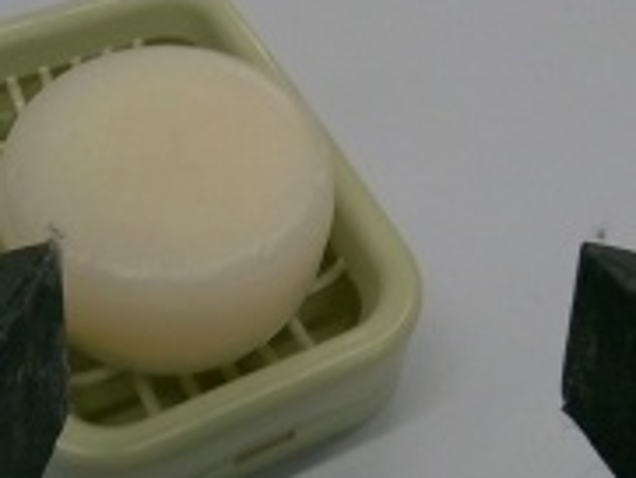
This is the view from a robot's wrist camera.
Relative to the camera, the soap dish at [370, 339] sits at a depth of 0.147 meters.
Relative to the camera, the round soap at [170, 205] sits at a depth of 0.139 meters.
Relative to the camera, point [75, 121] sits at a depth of 0.146 meters.
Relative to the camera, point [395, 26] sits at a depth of 0.249 meters.
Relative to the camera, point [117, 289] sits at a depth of 0.133 meters.
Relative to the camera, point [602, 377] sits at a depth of 0.095 meters.
